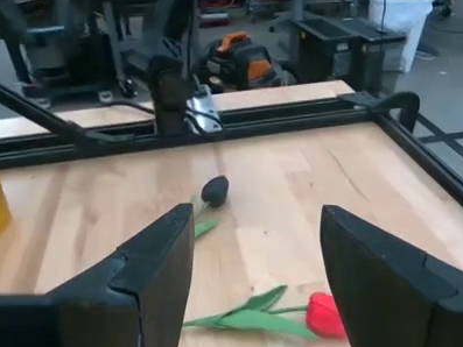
How far is the red flower from the end effector fingertips? Measure in m. Round it. Just the number.
=> 0.29
In this image, is the green leaf at column 247, row 319 less than 0.5 m from the tips of the fingers?
=> yes
